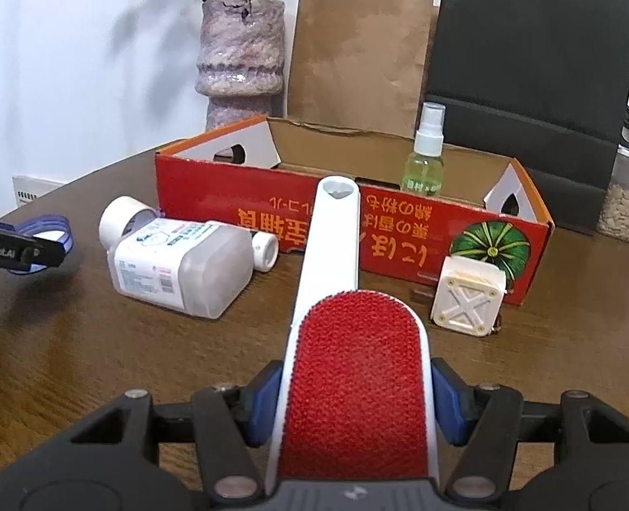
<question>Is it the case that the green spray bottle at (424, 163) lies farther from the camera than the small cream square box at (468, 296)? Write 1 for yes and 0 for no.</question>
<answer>1</answer>
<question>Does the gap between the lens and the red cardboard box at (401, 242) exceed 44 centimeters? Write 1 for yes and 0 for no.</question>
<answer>0</answer>
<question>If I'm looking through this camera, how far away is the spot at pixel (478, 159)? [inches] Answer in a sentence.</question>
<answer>Along the camera's viewing axis, the spot at pixel (478, 159) is 18 inches out.</answer>
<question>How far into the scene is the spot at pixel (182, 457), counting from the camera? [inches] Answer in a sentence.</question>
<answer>From where the picture was taken, the spot at pixel (182, 457) is about 6 inches away.</answer>
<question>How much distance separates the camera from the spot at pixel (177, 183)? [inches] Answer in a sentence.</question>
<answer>Looking through the camera, the spot at pixel (177, 183) is about 13 inches away.</answer>
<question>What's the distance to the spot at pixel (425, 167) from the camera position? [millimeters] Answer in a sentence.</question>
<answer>The distance between the lens and the spot at pixel (425, 167) is 308 millimeters.</answer>
